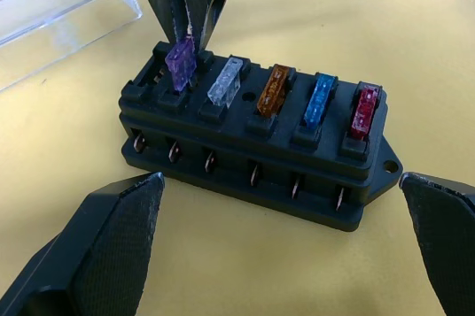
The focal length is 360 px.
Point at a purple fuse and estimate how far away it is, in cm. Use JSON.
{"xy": [182, 60], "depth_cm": 12.3}
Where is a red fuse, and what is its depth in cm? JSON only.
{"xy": [369, 95], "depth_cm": 12.2}
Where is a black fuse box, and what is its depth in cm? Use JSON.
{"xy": [319, 175], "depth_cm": 11.7}
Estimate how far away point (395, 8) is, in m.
0.205
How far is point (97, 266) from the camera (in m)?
0.064
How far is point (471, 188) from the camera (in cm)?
8.0
